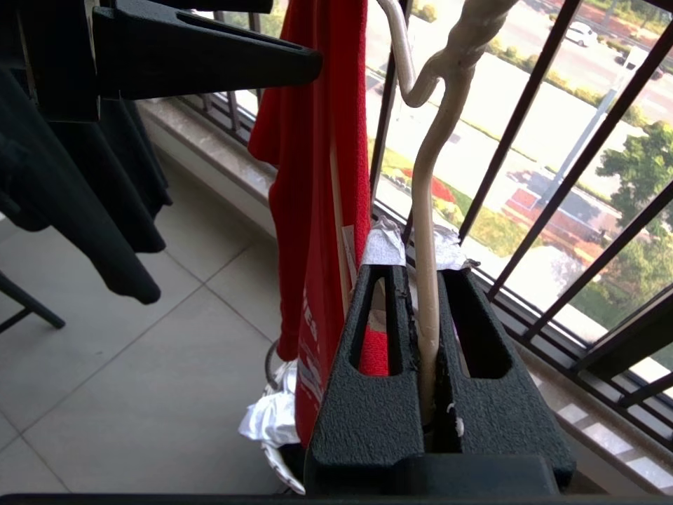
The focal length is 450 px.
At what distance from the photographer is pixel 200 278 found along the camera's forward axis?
130.2 cm

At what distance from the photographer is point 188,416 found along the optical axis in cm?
113.2

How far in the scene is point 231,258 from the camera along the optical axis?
1.327 m

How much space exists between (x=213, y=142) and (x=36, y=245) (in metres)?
0.595

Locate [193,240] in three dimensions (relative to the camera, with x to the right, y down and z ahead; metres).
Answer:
(-0.417, -0.033, 1.355)

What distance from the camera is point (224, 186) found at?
133.0cm

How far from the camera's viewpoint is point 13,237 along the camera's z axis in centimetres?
139.1

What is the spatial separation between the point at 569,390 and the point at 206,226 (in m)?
1.049

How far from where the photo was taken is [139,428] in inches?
44.20

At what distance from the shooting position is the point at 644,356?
2.598 feet

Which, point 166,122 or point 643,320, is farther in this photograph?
point 166,122

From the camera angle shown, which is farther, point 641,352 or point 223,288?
point 223,288

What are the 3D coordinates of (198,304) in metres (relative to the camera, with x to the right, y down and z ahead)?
(-0.378, 0.142, 1.269)

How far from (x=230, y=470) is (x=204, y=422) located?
0.426ft

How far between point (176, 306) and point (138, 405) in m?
0.262

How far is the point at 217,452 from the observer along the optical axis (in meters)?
1.089

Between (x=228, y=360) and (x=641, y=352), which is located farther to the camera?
(x=228, y=360)
